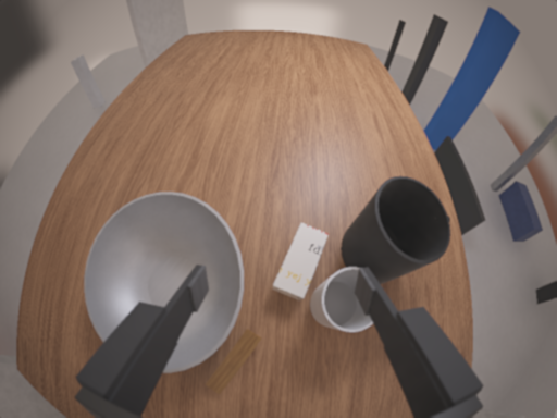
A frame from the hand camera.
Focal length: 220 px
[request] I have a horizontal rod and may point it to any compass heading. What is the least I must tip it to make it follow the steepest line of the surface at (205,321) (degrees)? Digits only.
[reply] 36
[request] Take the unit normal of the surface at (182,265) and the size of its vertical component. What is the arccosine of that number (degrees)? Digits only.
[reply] 0
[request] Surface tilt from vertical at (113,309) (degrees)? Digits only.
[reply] 33
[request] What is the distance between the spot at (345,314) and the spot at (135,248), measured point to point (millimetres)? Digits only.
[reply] 266
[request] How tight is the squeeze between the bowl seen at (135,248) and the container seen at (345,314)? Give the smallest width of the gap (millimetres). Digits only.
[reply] 68
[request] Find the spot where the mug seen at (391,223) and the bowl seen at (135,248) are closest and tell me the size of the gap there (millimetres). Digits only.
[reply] 117
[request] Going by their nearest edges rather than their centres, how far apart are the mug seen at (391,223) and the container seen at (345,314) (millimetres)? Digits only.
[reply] 13
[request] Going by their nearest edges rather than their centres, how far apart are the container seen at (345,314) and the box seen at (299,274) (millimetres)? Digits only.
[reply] 10
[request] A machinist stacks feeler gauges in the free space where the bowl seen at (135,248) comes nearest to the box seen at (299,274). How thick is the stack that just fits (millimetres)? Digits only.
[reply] 35
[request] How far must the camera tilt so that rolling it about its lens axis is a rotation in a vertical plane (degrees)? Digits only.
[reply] 62
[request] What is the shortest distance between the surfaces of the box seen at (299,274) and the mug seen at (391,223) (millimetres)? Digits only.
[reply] 24
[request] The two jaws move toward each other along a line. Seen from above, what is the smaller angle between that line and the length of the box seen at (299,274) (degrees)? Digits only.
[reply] 67
